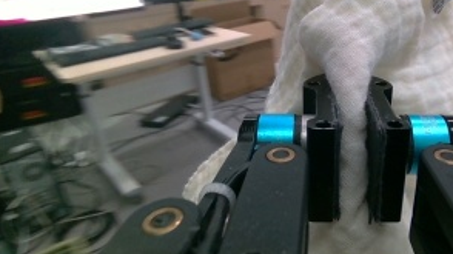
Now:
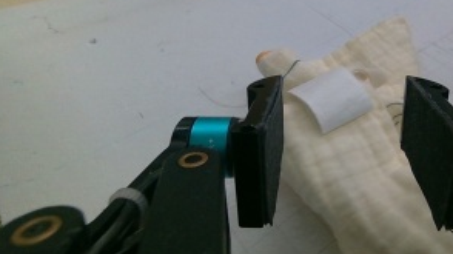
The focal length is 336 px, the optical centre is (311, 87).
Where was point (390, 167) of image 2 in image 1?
out of view
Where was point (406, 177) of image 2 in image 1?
out of view
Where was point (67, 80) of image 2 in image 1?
out of view
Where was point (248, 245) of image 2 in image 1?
out of view
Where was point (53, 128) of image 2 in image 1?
out of view
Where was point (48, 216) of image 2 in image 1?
on the gripper
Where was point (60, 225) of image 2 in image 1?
on the gripper
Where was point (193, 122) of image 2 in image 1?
on the gripper
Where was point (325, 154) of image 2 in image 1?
out of view
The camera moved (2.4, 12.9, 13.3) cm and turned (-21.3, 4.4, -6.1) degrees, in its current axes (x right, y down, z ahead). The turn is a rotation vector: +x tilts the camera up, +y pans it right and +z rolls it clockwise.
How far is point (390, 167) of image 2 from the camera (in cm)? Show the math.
Match in image 1: out of view, so can't triangulate
Depth by eye ≈ 17.7 cm
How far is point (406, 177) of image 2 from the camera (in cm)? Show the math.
Match in image 1: out of view, so can't triangulate
Depth by eye ≈ 17.4 cm
